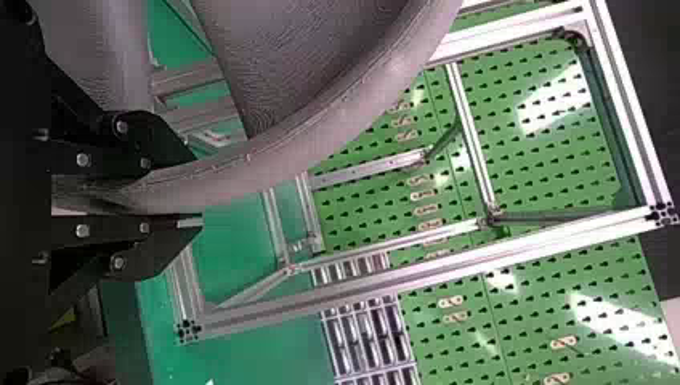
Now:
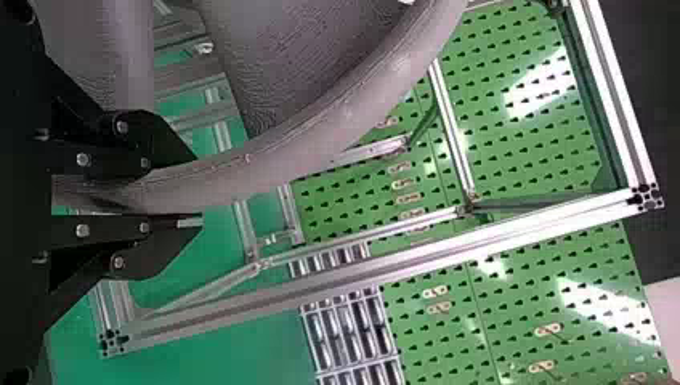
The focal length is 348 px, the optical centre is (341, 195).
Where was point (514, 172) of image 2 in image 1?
[529, 186]
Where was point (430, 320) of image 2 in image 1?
[446, 329]
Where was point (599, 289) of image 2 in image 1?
[614, 303]
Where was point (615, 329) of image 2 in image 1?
[631, 344]
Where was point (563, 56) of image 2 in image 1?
[579, 75]
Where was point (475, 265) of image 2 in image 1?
[491, 276]
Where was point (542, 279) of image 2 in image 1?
[558, 292]
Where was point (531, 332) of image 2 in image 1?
[546, 345]
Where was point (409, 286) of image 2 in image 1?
[426, 295]
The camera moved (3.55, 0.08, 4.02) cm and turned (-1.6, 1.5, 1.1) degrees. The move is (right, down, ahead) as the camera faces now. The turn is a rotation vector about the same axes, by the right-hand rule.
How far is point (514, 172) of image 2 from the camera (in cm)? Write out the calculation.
Same point in image 1: (529, 186)
Lens distortion: small
Without the rotation = (529, 186) rotated by (1.6, -1.5, -1.1) degrees = (517, 173)
Shift in x = 517 - 514 = 3 px, too small to triangulate
Estimated depth ≈ 108.4 cm
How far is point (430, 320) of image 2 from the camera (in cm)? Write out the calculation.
Same point in image 1: (446, 329)
Lens distortion: small
Without the rotation = (446, 329) rotated by (1.6, -1.5, -1.1) degrees = (438, 315)
Shift in x = 438 - 430 = 8 px, too small to triangulate
Estimated depth ≈ 107.0 cm
